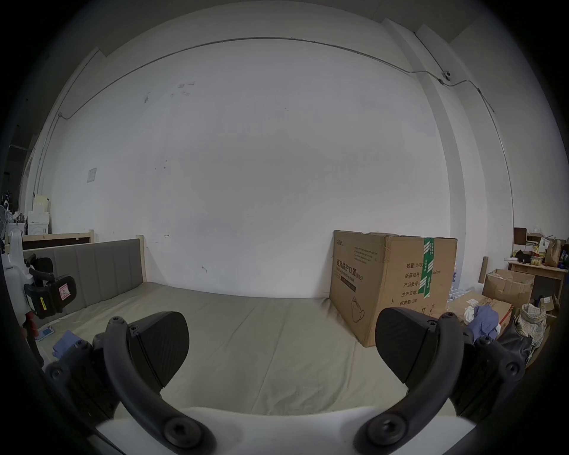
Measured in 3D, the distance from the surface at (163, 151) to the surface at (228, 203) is 78.5 centimetres.
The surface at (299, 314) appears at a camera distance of 89.4 centimetres.
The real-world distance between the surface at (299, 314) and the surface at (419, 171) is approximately 154.9 centimetres.
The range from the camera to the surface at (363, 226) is 115.8 centimetres.
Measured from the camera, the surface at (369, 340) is 56.2 centimetres away.
